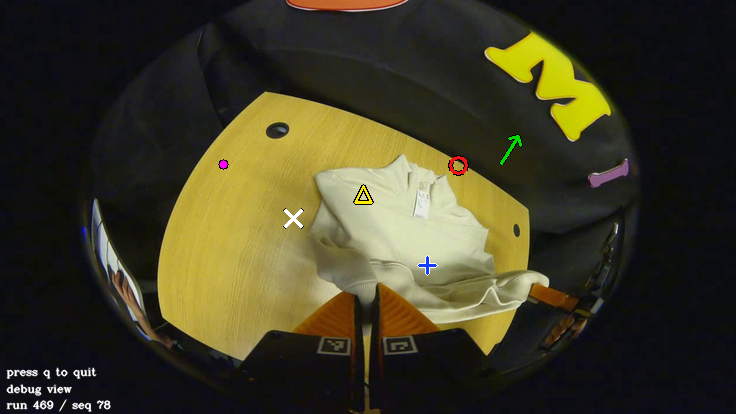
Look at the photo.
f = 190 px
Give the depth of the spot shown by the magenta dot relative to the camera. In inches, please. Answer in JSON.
{"value_in": 11.9}
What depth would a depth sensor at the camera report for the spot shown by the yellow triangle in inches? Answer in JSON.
{"value_in": 13.1}
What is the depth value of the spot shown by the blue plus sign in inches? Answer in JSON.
{"value_in": 13.1}
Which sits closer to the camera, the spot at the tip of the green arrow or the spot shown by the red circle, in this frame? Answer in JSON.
{"value": "spot at the tip of the green arrow"}
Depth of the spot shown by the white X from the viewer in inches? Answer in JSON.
{"value_in": 12.2}
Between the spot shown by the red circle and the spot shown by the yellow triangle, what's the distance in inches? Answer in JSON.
{"value_in": 12.9}
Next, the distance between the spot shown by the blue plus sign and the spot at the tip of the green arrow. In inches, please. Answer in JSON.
{"value_in": 14.9}
